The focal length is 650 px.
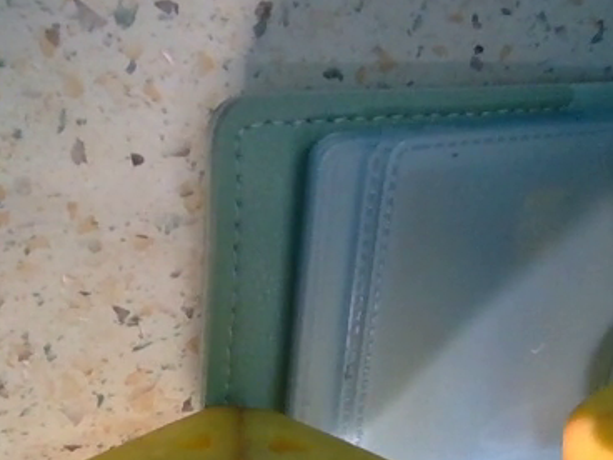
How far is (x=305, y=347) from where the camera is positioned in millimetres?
91

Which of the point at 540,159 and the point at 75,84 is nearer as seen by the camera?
the point at 75,84

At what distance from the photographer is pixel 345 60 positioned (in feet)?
0.28

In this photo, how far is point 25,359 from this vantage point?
0.08m

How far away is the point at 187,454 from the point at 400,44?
6.0cm

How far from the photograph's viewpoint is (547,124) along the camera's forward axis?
0.324 feet

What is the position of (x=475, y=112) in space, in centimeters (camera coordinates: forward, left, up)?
(9.8, -2.5, 1.7)

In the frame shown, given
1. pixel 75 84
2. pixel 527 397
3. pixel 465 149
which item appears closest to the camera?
pixel 75 84

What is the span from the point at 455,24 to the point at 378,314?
0.04m

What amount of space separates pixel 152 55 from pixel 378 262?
41mm

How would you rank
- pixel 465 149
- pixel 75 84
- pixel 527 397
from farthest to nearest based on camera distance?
pixel 527 397
pixel 465 149
pixel 75 84

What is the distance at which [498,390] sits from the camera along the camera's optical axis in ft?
0.37

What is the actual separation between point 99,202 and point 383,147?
0.04 m

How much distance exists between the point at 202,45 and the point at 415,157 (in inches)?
1.24

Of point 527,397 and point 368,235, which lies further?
point 527,397

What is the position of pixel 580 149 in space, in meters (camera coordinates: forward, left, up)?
(0.103, -0.041, 0.012)

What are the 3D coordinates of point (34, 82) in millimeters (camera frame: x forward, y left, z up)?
(68, 30, 16)

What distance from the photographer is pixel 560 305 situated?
112 mm

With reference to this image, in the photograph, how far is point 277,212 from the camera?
0.278ft

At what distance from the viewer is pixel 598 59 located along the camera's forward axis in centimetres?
10.9

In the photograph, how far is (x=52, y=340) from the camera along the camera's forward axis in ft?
0.26

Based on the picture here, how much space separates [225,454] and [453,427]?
4.7 centimetres

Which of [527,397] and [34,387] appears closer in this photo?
[34,387]
